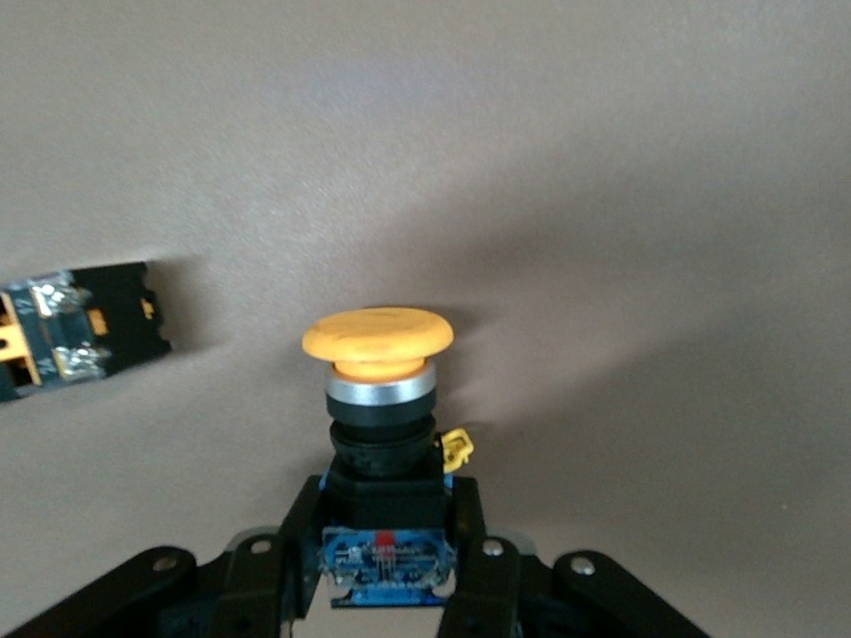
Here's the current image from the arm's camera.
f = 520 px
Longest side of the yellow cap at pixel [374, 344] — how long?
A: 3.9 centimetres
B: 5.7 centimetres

A

